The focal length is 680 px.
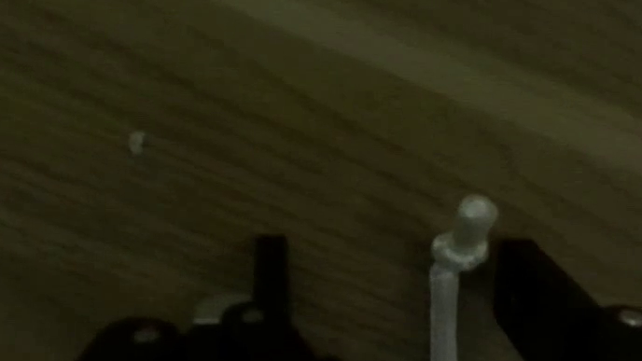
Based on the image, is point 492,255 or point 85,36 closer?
point 85,36

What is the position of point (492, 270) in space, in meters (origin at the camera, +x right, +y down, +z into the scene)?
(0.043, 0.023, 0.177)

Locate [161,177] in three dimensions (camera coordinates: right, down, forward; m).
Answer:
(-0.039, -0.001, 0.164)

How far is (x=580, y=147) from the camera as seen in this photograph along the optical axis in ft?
0.55

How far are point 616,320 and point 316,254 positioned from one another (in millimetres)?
71

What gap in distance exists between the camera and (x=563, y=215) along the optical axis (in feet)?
0.56

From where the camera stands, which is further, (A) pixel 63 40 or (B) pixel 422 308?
(B) pixel 422 308

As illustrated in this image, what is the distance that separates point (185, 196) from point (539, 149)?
86 mm

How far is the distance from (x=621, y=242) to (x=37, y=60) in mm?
147

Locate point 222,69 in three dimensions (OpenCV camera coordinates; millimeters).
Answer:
(-23, -26, 156)

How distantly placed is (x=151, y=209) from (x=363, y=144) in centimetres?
5.4

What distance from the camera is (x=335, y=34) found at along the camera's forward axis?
6.10 inches

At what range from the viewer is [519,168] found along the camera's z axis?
16.8 cm

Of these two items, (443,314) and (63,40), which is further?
(443,314)

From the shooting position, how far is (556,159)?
0.549 feet

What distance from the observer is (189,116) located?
160 mm

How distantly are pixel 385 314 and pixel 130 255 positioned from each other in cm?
6.8

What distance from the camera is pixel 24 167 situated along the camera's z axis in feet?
0.53

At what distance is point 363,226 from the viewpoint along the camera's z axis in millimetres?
171

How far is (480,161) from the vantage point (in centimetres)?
16.7

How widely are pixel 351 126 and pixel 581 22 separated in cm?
5.5
